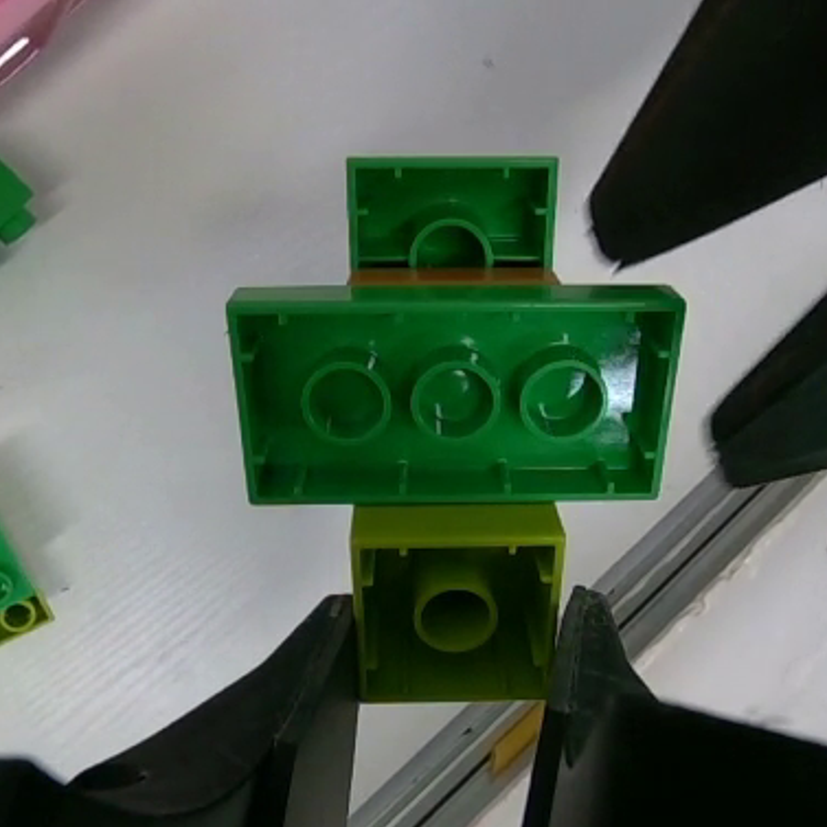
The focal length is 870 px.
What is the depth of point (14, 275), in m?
0.235
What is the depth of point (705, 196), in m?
0.127
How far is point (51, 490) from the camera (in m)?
0.254
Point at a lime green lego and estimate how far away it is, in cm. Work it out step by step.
Location: (457, 584)
Edge pixels: (356, 603), (558, 603)
Size in the image = 558 - 356 = 202 px
Real size ~ 3.1 cm
Depth = focal length * real size / size in the image = 870 * 3.1 / 202 = 13.4 cm
